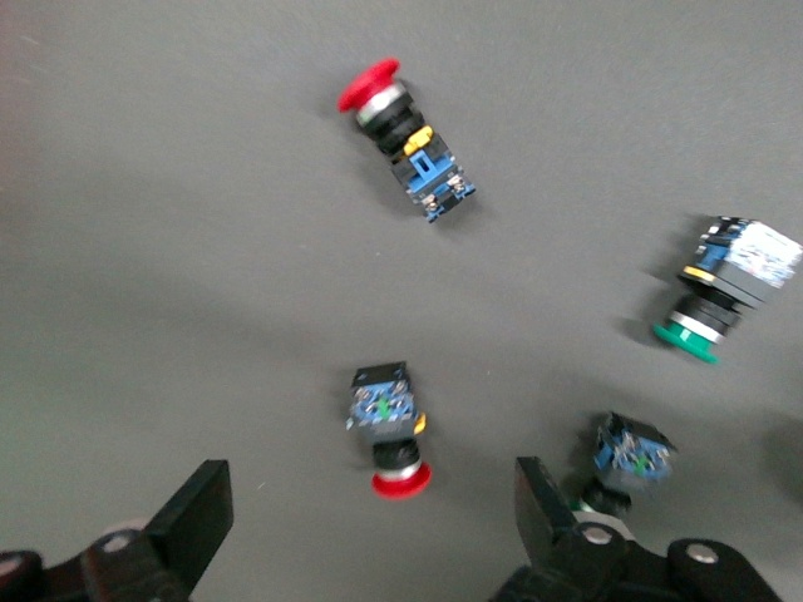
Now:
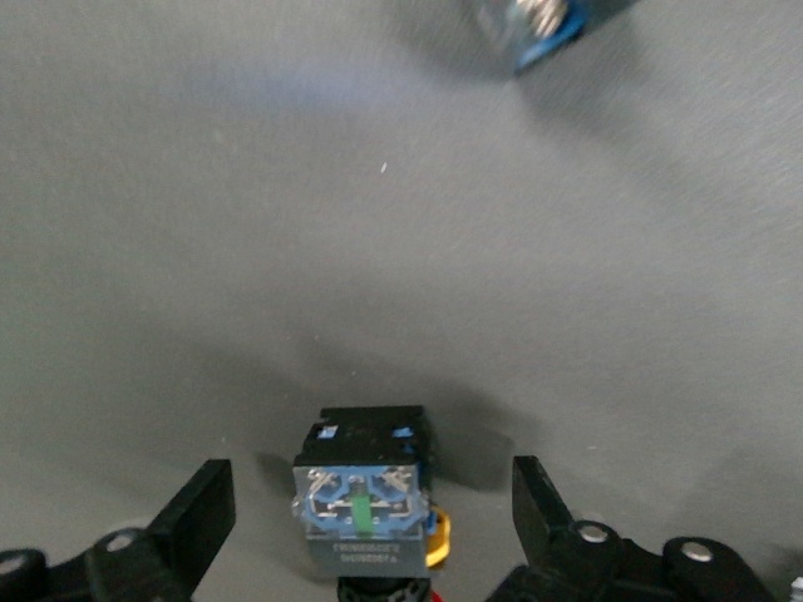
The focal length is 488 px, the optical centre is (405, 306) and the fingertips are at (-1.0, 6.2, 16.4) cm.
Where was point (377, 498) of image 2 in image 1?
[390, 398]
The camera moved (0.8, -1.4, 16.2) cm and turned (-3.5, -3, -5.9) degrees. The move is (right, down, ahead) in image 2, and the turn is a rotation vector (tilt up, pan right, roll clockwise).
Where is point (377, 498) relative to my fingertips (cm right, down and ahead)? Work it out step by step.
In image 1: (390, 398)
Lens distortion: small
Without the rotation = (390, 398) rotated by (3.5, 3, 5.9) degrees = (408, 367)
Disparity in y = 367 - 498 = -131 px
Pixels from centre = 367 - 306 = 61 px
Depth = (focal length × move down - pixels from centre × move ahead) / disparity = (488 × (-1.4) - 61 × 16.2) / (-131) = (-683.2 - 988.2) / (-131) = -1671.4 / (-131) = 12.8 cm
Right of the camera = (x - centre x) × depth / focal length = (377 - 405) × 12.8 / 488 = -0.7 cm
Down from the camera = (y - centre y) × depth / focal length = (498 - 306) × 12.8 / 488 = 5.0 cm
Offset = (right, down, depth) - fingertips = (-0.7, 5.0, 12.8) - (-1.0, 6.2, 16.4) = (0.3, -1.2, -3.6) cm
If I closed now, would that point be between the fingertips? maybe
